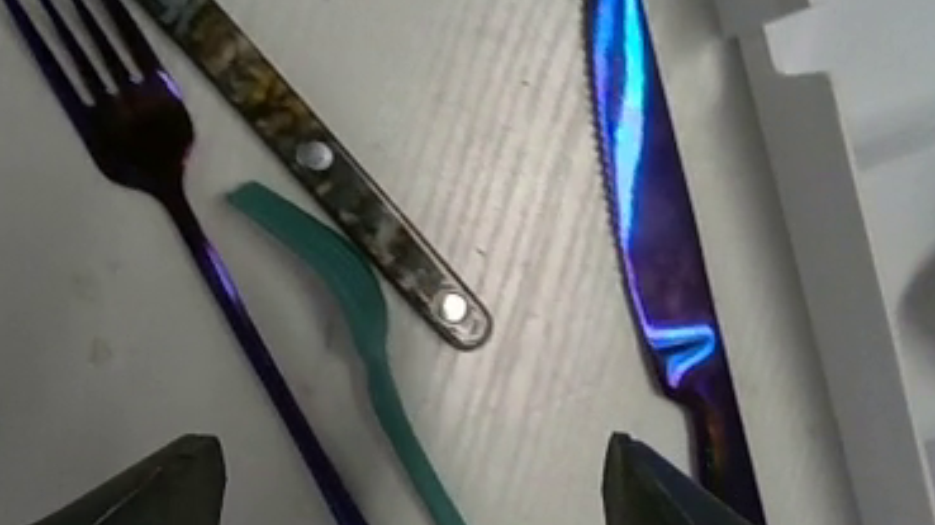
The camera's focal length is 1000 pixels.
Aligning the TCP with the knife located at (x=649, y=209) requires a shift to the right.
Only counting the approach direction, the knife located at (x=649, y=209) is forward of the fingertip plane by 4 in.
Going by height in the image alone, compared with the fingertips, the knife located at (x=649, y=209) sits higher.
